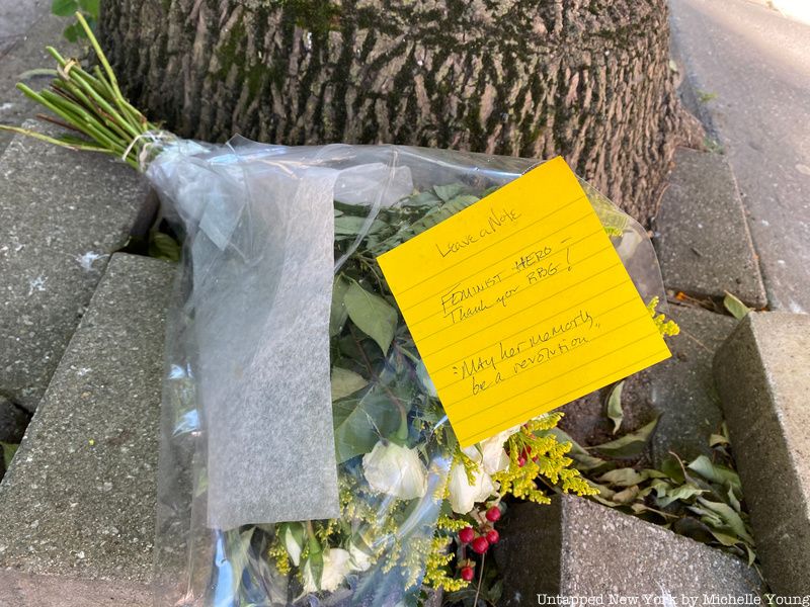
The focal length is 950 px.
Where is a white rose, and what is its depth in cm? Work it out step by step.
Pixel: (395, 470)
Edges: (367, 453), (426, 490)
Size in the image = sqrt((426 - 367)^2 + (490 - 453)^2) = 70 px
Physical size: about 3.3 cm
Distance = focal length * physical size / size in the image = 950 * 3.3 / 70 = 44.8 cm
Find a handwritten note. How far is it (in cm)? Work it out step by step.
Pixel: (519, 304)
Edges: (426, 366), (611, 245)
Size in the image = sqrt((611 - 426)^2 + (366 - 245)^2) = 221 px
Physical size: about 10.1 cm
Distance = focal length * physical size / size in the image = 950 * 10.1 / 221 = 43.4 cm
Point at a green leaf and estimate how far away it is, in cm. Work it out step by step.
Pixel: (372, 315)
Edges: (348, 286), (391, 341)
Size in the image = sqrt((391 - 348)^2 + (341 - 286)^2) = 70 px
Physical size: about 3.3 cm
Distance = focal length * physical size / size in the image = 950 * 3.3 / 70 = 44.8 cm
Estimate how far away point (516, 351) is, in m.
0.432
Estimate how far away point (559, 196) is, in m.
0.442
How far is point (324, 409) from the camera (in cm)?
43.9
